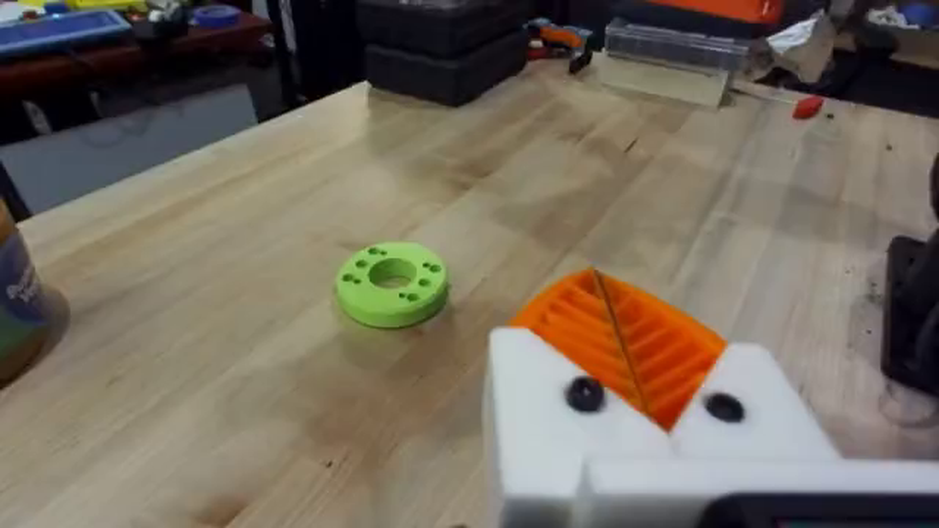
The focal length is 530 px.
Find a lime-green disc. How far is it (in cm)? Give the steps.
Location: (392, 276)
Endpoints: (336, 285), (446, 285)
Size in the image = 446 - 336 = 110 px
Real size ≈ 8.5 cm
Distance from the camera = focal length * real size / size in the image = 530 * 8.5 / 110 = 41.0 cm
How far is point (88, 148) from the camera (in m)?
1.312
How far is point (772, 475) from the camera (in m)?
0.098
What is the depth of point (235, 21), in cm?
142.8
